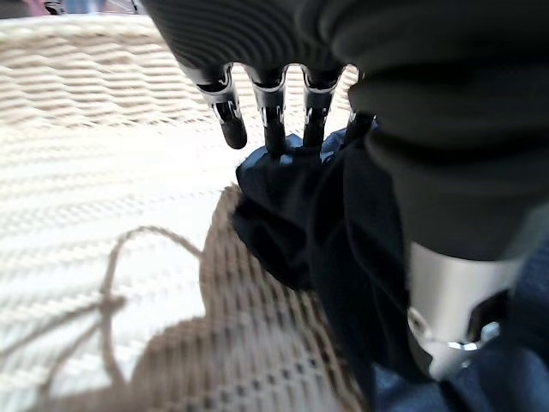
Find which of the spot at (163, 382) and the spot at (267, 320) lies farther from the camera.

the spot at (267, 320)

Find which of the spot at (409, 213) and the spot at (310, 307) lies farther from the camera.

the spot at (310, 307)

Find which of the spot at (30, 367) and the spot at (346, 25) lies farther from the camera.

the spot at (30, 367)

Estimate the distance between the camera and the spot at (105, 361). Spell it out.

thirteen centimetres

Give me the direct distance from the spot at (163, 382) to the spot at (105, 361). Spell it out.

three centimetres

Based on this photo, what's the distance between the spot at (346, 25) and the spot at (267, 320)? Spell it out.

fourteen centimetres

